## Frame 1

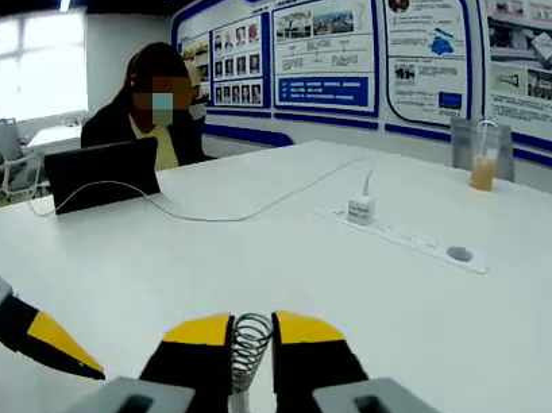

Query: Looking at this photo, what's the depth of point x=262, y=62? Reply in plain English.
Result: It's roughly 2774 mm from the lens.
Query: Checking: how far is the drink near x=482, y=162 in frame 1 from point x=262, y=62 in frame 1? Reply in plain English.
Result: My estimate is 2715 mm.
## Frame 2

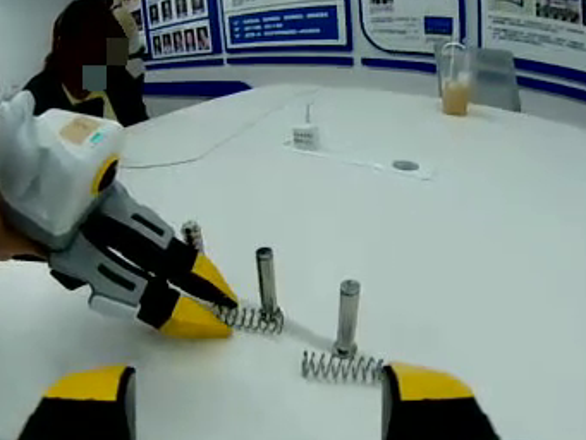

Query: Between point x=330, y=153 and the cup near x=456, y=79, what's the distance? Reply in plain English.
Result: approx 428 mm
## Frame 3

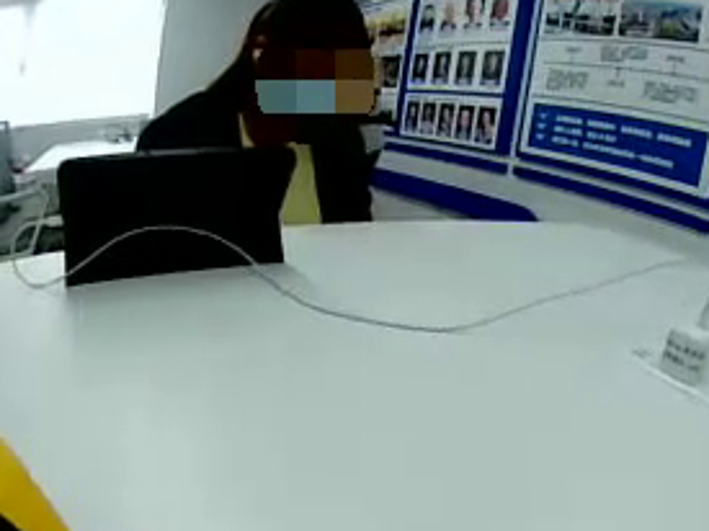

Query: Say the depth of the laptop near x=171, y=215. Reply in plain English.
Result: Its depth is about 509 mm.
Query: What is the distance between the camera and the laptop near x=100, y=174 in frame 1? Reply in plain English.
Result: It's about 464 mm away.
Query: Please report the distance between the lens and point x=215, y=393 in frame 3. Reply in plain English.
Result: I'd estimate 298 mm.
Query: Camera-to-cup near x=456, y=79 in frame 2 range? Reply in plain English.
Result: I'd estimate 739 mm.
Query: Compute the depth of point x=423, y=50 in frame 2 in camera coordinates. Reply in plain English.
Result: About 1928 mm from the camera.
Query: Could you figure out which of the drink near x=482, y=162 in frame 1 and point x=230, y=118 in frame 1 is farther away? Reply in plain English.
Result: It would be point x=230, y=118 in frame 1.
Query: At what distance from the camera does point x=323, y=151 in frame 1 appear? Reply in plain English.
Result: Maybe 961 mm.
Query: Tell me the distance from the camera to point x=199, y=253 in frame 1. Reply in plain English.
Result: The camera is 353 mm from point x=199, y=253 in frame 1.
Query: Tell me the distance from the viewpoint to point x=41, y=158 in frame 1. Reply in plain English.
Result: It's 1433 mm away.
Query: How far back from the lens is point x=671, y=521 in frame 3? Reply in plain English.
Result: Point x=671, y=521 in frame 3 sits about 198 mm away.
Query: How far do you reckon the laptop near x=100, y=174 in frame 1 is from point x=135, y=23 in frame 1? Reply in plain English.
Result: About 4772 mm apart.
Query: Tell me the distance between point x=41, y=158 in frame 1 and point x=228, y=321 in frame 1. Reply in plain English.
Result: Around 2101 mm, point to point.
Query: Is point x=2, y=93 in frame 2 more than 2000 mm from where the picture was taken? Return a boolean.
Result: True
